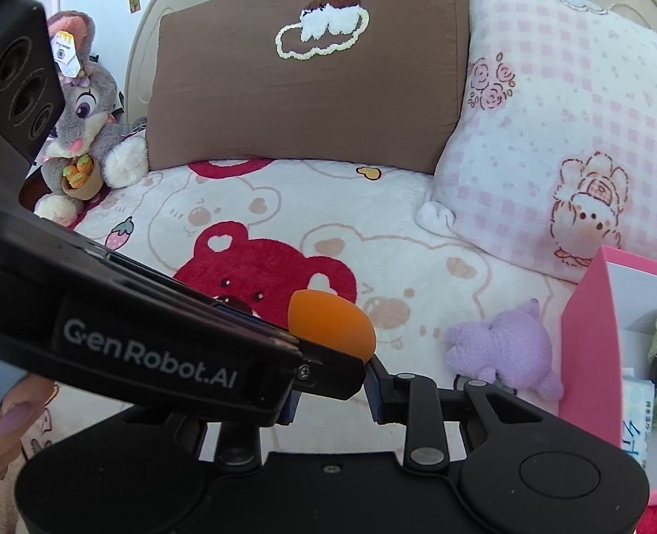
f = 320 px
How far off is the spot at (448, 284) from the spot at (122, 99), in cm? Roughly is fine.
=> approx 140 cm
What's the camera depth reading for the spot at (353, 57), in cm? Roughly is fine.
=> Depth: 36 cm.
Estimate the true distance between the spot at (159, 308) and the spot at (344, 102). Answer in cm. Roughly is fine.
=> About 44 cm.
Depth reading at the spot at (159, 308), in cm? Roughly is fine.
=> Roughly 5 cm.
